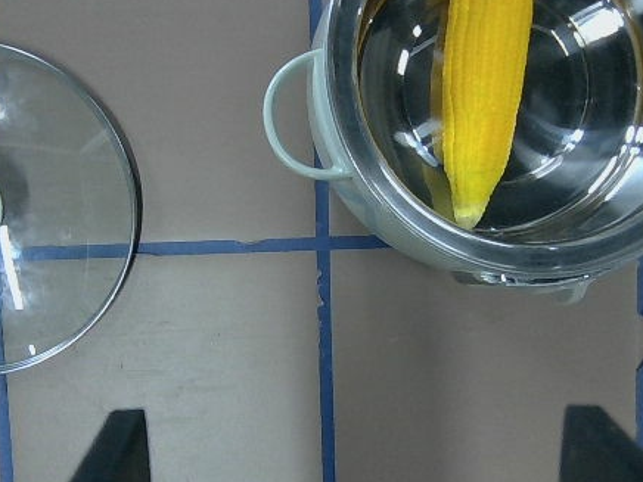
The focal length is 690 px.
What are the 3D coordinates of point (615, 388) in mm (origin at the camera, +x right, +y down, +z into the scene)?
(220, 110, 518)

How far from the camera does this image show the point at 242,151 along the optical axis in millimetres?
495

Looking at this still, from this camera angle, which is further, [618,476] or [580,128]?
[580,128]

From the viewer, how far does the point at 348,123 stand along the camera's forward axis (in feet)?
1.184

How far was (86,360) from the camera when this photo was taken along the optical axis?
0.493 metres

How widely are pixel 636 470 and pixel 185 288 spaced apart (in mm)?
410

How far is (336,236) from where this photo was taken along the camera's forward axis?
50.1 cm

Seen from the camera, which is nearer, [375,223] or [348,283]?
[375,223]

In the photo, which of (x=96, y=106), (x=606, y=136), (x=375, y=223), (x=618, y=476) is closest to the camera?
(x=618, y=476)

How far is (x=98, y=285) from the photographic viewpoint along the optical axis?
491 millimetres

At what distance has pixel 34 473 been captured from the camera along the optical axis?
494 millimetres

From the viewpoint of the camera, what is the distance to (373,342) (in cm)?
50.5

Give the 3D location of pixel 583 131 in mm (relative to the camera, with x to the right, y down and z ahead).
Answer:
(173, -72, 463)

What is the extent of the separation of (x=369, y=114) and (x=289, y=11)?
11.2 cm

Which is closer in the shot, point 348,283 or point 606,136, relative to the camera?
point 606,136

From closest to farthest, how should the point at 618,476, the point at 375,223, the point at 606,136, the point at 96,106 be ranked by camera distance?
the point at 618,476, the point at 375,223, the point at 606,136, the point at 96,106

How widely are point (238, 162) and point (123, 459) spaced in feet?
1.262

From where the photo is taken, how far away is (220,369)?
49.9cm

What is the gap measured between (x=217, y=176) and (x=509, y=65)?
0.210 metres

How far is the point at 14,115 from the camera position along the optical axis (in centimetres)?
48.2

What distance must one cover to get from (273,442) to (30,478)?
0.179m

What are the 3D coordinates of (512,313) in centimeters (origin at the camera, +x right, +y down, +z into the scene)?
(14.0, 5.3, 51.1)

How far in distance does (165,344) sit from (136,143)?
14.6 cm
